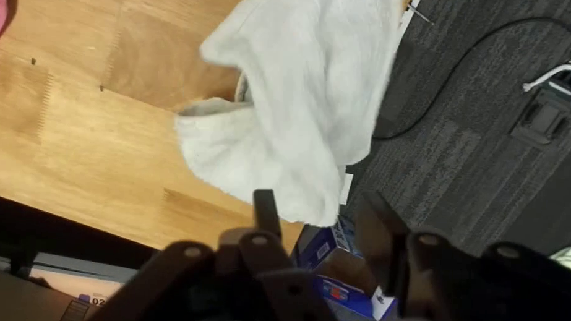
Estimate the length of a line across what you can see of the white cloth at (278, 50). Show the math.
Actual size ≈ 15.0 cm
Edges: (216, 29), (385, 88)
Size in the image = √((385 − 216)² + (88 − 29)²) = 179 px
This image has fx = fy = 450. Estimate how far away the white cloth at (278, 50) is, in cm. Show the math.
Depth = focal length × actual size / size in the image = 450 × 15.0 / 179 = 37.7 cm
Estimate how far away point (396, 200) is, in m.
1.55
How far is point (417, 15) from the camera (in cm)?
132.1
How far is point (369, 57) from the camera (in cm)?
36.6
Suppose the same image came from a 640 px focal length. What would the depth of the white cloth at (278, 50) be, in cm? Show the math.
Depth = focal length × actual size / size in the image = 640 × 15.0 / 179 = 53.6 cm
